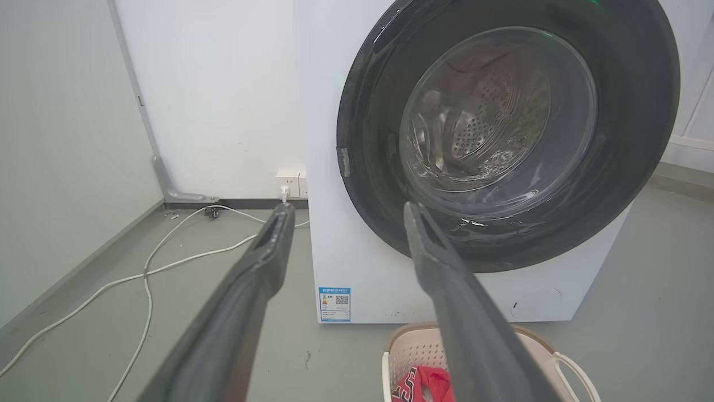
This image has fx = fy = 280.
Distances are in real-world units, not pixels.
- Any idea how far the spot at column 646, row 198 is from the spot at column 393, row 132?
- 58.4 inches
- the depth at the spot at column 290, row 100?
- 39.9 inches
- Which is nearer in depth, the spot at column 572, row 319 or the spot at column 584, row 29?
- The spot at column 584, row 29
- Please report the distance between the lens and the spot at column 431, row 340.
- 21.2 inches
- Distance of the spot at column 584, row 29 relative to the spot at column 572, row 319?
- 27.0 inches
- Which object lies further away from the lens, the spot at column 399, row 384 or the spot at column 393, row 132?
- The spot at column 399, row 384
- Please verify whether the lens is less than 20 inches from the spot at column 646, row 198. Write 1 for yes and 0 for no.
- 0
